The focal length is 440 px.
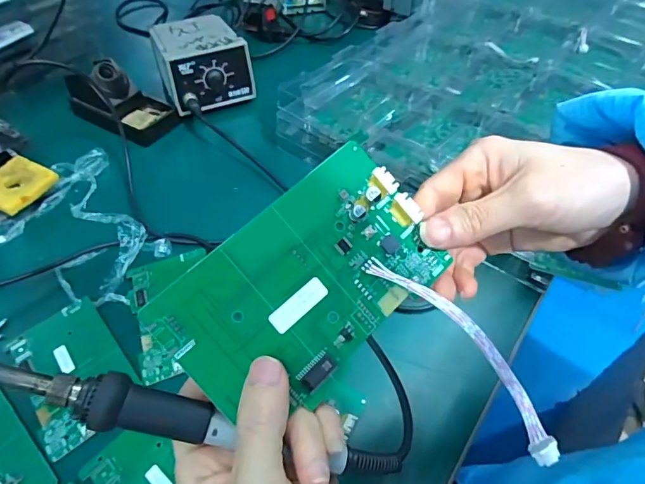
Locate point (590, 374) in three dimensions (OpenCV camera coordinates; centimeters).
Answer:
(69.2, 34.3, 115.0)

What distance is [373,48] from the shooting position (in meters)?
0.67

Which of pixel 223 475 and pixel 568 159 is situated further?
pixel 568 159

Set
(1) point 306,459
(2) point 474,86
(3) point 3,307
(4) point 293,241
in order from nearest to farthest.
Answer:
(1) point 306,459, (4) point 293,241, (3) point 3,307, (2) point 474,86

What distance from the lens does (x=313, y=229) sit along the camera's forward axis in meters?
0.21

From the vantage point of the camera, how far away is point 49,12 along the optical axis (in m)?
0.67

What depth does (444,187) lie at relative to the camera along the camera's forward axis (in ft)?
0.75

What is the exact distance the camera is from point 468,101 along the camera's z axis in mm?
602

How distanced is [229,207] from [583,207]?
39.2cm

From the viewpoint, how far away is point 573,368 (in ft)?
3.82

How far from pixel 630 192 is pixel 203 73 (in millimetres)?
542

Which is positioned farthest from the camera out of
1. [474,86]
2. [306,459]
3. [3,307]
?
[474,86]

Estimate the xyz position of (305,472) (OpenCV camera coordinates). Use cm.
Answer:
(-0.7, 9.2, 17.7)

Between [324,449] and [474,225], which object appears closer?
[324,449]

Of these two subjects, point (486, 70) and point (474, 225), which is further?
point (486, 70)

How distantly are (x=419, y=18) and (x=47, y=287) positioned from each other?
659 millimetres

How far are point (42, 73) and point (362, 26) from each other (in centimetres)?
55.6

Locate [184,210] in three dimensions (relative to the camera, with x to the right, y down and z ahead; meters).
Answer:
(-0.163, -0.037, 0.523)

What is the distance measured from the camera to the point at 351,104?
60.4 cm

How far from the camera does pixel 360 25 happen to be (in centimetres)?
84.0

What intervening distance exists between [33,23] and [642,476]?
0.85 meters

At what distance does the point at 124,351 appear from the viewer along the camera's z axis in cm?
40.5

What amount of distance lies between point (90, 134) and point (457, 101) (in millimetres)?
506
